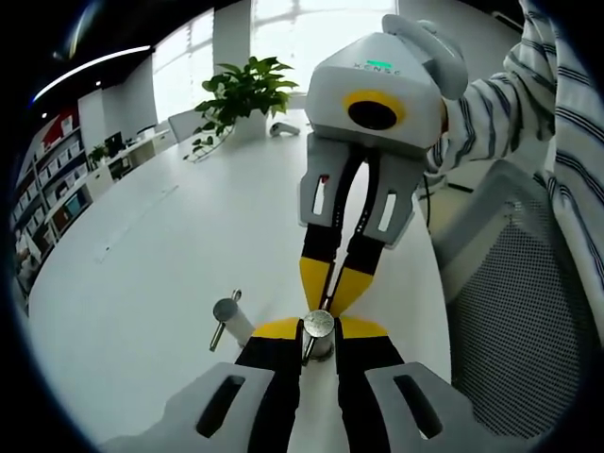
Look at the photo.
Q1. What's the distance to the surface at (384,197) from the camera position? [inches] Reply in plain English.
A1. The surface at (384,197) appears at a camera distance of 5 in.

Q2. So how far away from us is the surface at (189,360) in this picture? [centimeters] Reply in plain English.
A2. From the lens, the surface at (189,360) is about 13 cm away.

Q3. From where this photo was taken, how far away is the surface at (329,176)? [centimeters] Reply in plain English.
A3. The range from the camera to the surface at (329,176) is 12 cm.

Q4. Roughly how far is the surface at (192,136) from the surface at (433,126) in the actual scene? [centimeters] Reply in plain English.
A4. The 3D distance between the surface at (192,136) and the surface at (433,126) comes to 139 cm.

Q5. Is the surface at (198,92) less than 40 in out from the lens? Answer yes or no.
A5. no

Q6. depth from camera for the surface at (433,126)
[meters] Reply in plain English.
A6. From the viewpoint of this photo, the surface at (433,126) is 0.07 m away.

